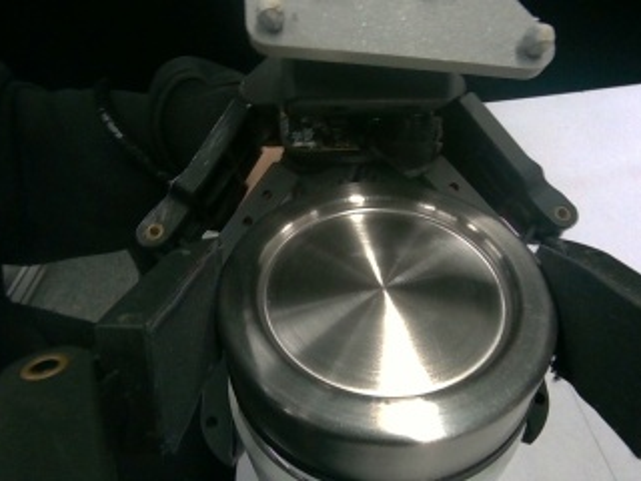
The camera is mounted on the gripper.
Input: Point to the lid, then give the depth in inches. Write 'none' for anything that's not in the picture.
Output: (383, 301), 3.3 in
